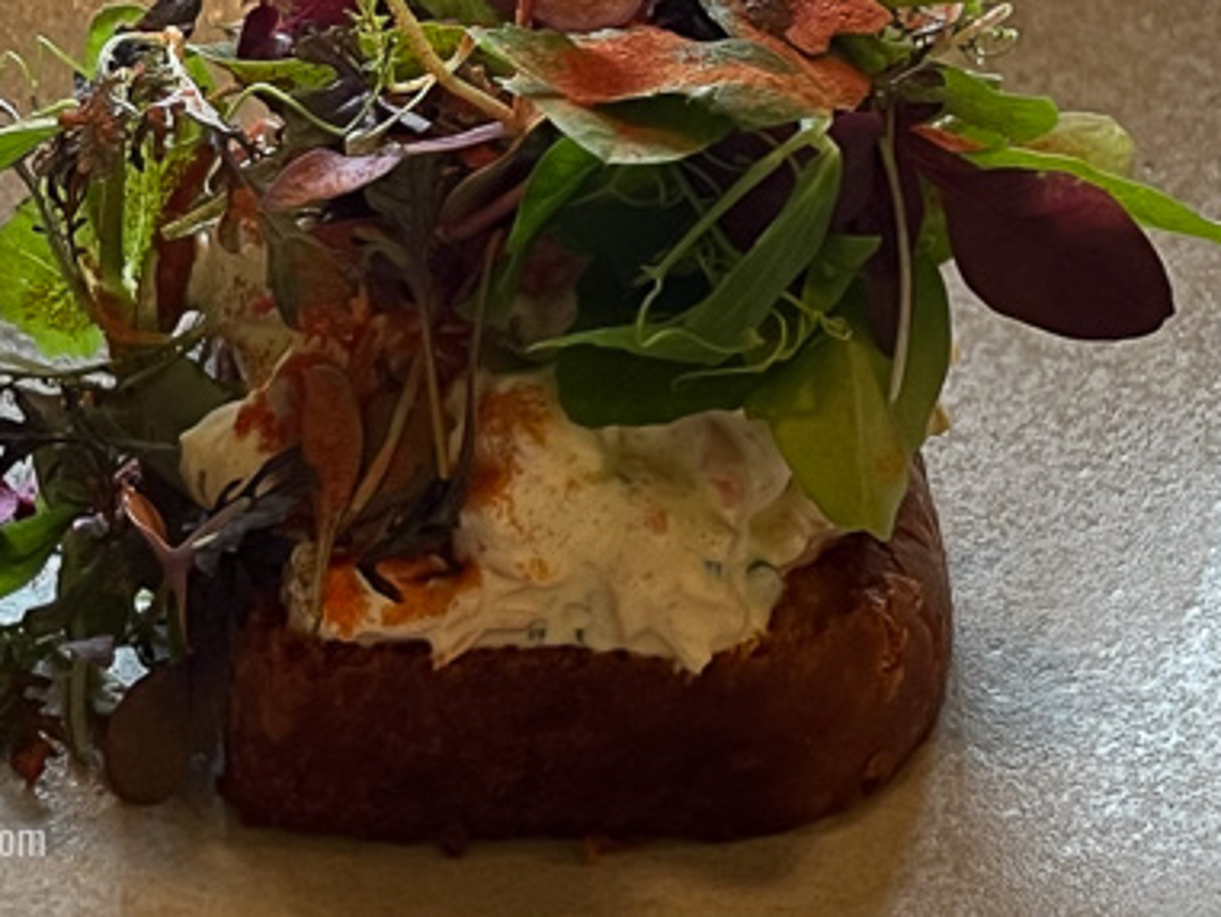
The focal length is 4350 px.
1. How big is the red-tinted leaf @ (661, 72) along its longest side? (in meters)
0.035m
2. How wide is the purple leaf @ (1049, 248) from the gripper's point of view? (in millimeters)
16mm
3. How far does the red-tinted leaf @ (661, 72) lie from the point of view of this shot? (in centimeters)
43.2cm
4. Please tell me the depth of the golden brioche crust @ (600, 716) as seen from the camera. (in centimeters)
45.8cm
